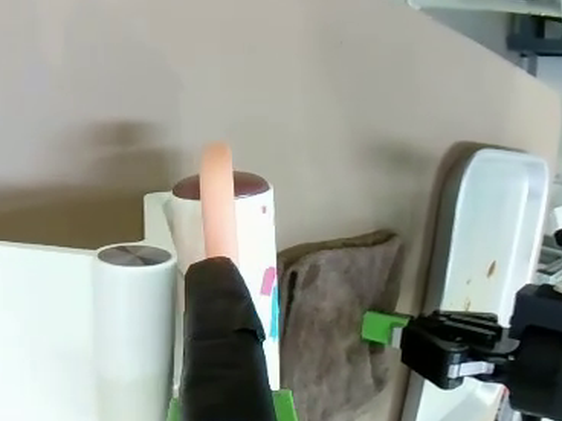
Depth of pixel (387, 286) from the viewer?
About 44.4 centimeters.
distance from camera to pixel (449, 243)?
About 50.1 centimeters.
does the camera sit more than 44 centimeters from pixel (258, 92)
No.
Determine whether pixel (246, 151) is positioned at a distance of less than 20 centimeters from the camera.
No.
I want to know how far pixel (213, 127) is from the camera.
About 28.5 centimeters.
